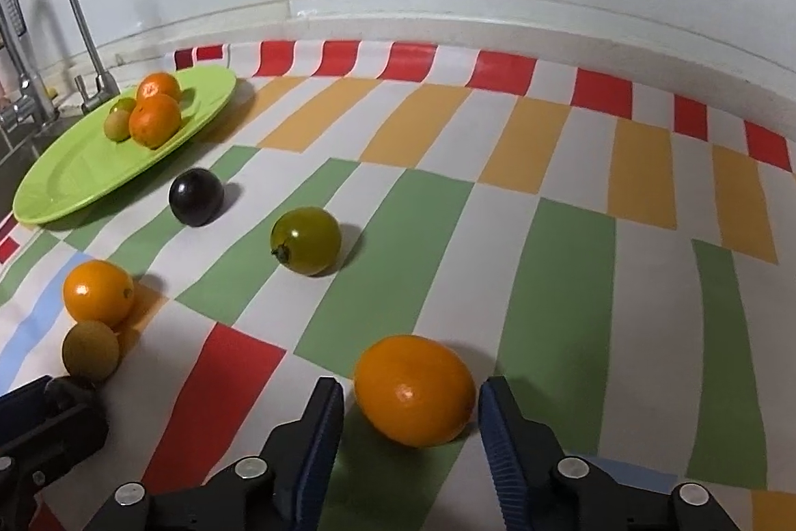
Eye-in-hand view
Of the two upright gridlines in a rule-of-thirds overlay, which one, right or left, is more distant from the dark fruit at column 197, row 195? Right
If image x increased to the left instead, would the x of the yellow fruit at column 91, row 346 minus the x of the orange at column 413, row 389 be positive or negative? Positive
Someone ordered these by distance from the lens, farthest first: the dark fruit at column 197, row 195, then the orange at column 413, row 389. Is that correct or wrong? Correct
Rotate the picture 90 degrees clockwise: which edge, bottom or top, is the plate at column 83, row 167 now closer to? Top
